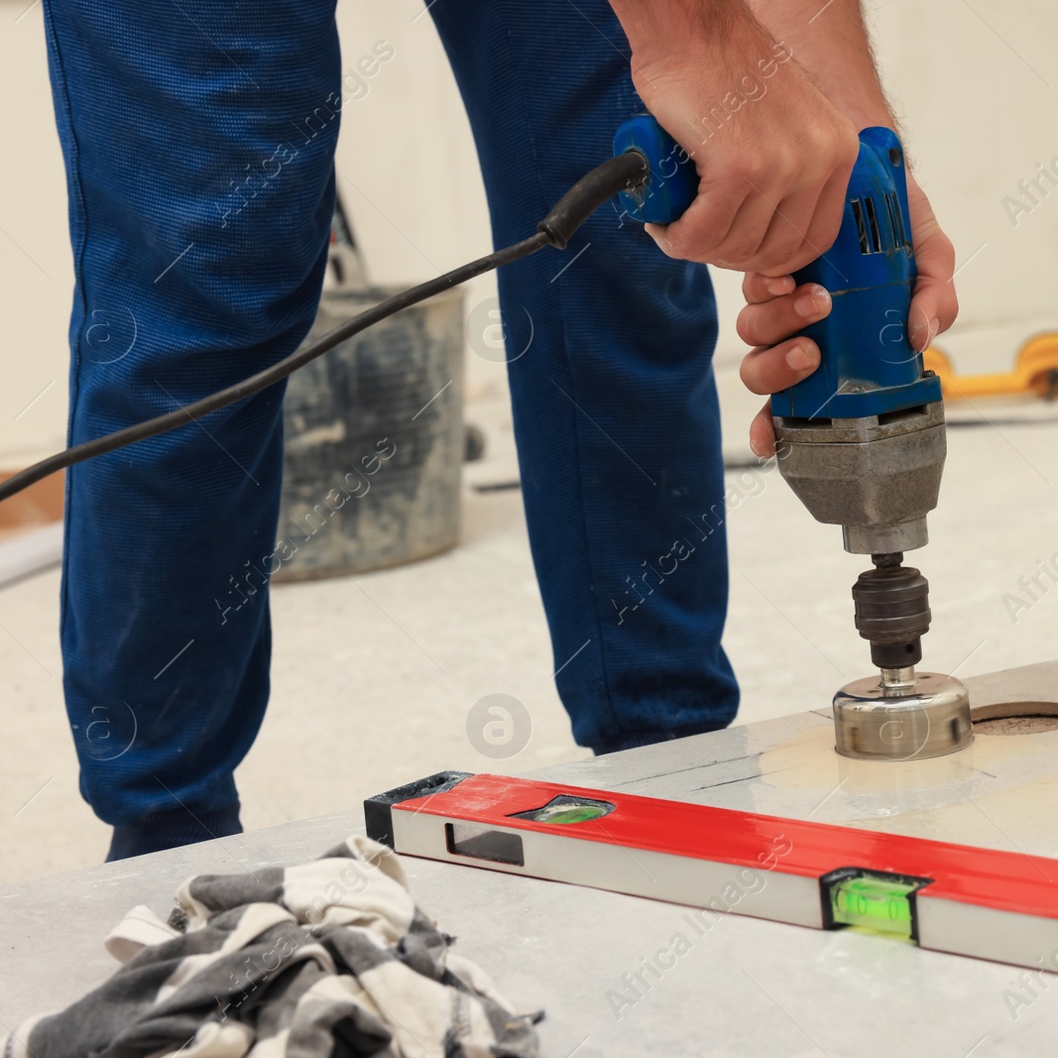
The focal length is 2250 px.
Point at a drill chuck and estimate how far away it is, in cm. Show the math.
Position in the image: (892, 611)
Edges: (885, 555), (896, 668)
Apparent span = sqrt((896 - 885)**2 + (668 - 555)**2) = 114 px
True span ~ 5.8 cm
Depth = focal length * true span / apparent span = 2250 * 5.8 / 114 = 114.5 cm
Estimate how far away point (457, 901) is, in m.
1.067
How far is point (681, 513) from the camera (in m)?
1.463
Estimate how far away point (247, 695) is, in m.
1.370
